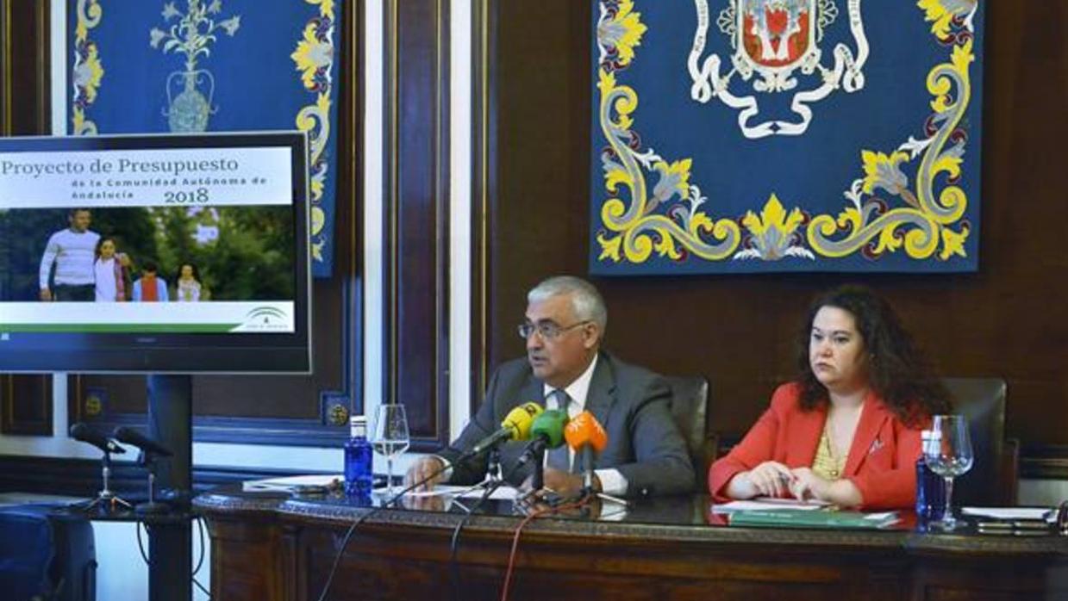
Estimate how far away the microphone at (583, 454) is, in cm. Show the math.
Edge pixels: (581, 411), (594, 490)
Real size across the line of sight ≈ 16.8 cm
Size in pixels = √((594 − 581)² + (490 − 411)²) = 80 px
Focal length ≈ 1530 px
Depth = focal length × real size ÷ size in pixels = 1530 × 16.8 ÷ 80 = 321.3 cm
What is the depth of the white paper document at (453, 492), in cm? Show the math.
Edge pixels: (404, 494), (517, 494)
Real size across the line of sight ≈ 25.4 cm
Size in pixels = 517 − 404 = 113 px
Depth = focal length × real size ÷ size in pixels = 1530 × 25.4 ÷ 113 = 343.9 cm
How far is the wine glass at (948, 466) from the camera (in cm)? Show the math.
Edge pixels: (943, 414), (957, 529)
Real size across the line of sight ≈ 22.0 cm
Size in pixels = √((957 − 943)² + (529 − 414)²) = 116 px
Depth = focal length × real size ÷ size in pixels = 1530 × 22.0 ÷ 116 = 290.2 cm
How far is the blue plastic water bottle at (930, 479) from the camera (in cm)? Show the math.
Edge pixels: (930, 430), (930, 521)
Real size across the line of sight ≈ 18.0 cm
Size in pixels = 521 − 430 = 91 px
Depth = focal length × real size ÷ size in pixels = 1530 × 18.0 ÷ 91 = 302.6 cm
